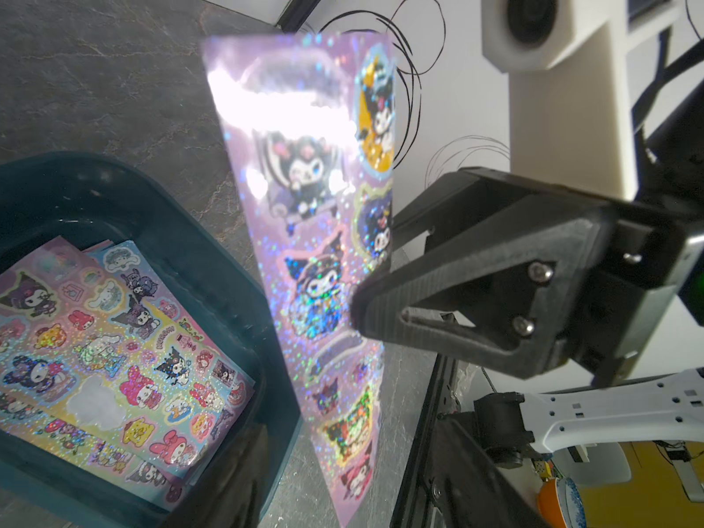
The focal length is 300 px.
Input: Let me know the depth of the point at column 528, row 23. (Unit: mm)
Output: 102 millimetres
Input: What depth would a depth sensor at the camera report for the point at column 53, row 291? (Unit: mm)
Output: 203 millimetres
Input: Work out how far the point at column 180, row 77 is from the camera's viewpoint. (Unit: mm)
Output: 367 millimetres
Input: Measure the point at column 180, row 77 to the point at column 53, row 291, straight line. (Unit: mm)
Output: 287 millimetres
